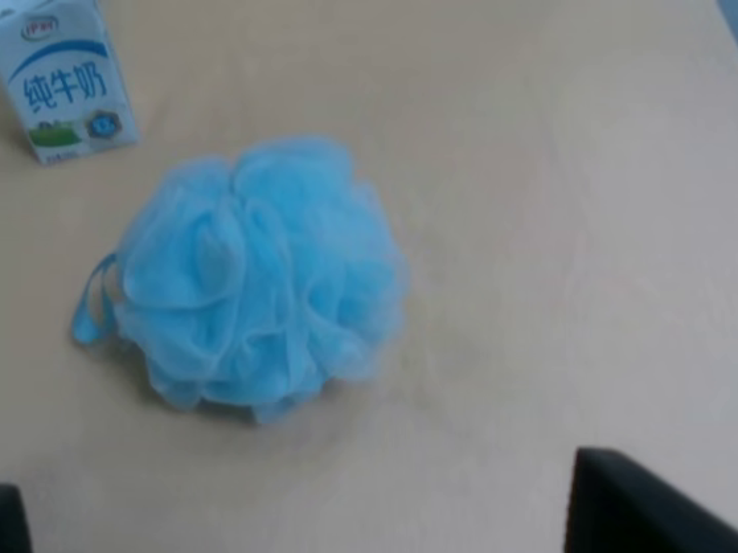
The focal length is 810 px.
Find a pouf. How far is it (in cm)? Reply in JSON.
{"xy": [262, 277], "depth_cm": 34.1}
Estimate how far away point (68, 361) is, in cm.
43.2
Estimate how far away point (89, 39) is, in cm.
44.8
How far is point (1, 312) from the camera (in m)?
0.448
